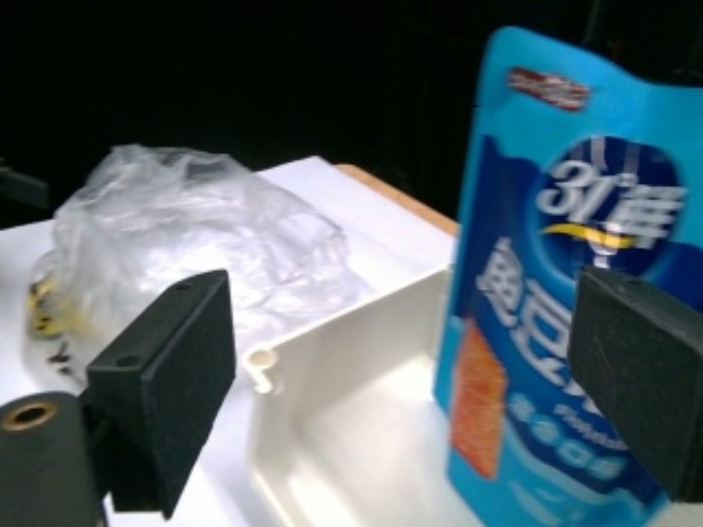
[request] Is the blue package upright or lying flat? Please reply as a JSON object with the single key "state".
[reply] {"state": "upright"}
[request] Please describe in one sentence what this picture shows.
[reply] A gripper with two dark jaws is positioned over a white surface, where a blue snack package stands in an off-white plastic container beside a crumpled transparent plastic bag.
[request] Looking at this photo, what's the depth of the point seen at (x=537, y=268), in meters? Format: JSON
[reply] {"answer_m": 0.215}
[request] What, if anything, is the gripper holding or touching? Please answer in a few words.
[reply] Possibly the blue package; contact is unclear.
